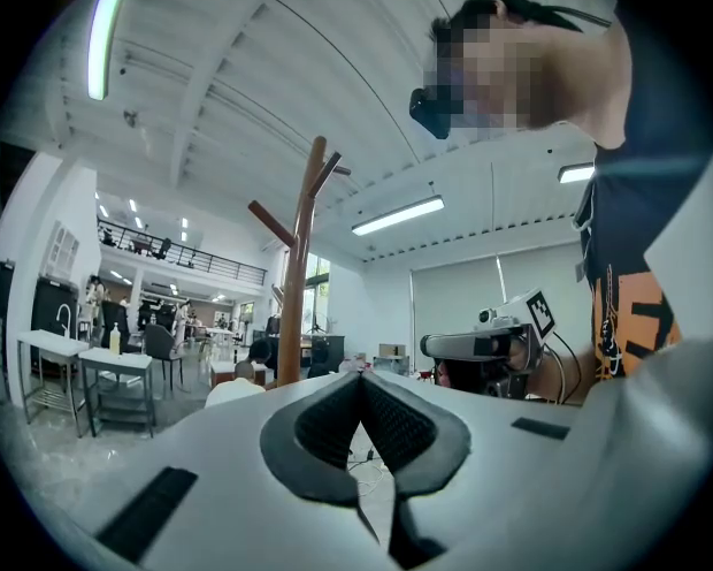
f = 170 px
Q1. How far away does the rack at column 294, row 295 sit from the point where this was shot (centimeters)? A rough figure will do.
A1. 26 cm

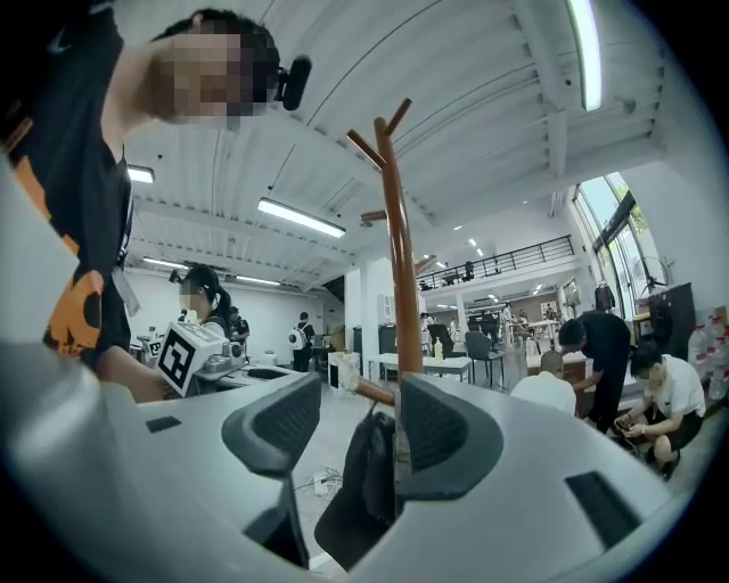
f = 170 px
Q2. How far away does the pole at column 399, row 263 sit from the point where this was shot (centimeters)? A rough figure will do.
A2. 23 cm

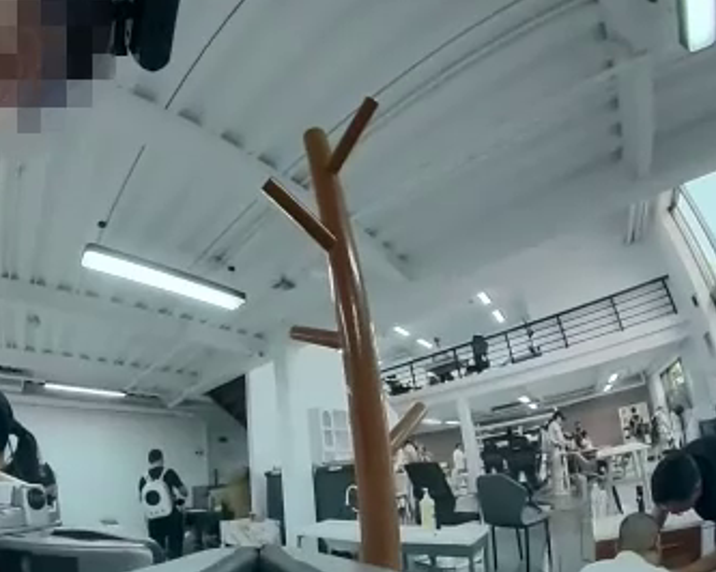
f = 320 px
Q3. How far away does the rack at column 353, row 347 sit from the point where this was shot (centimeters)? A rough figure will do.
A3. 30 cm

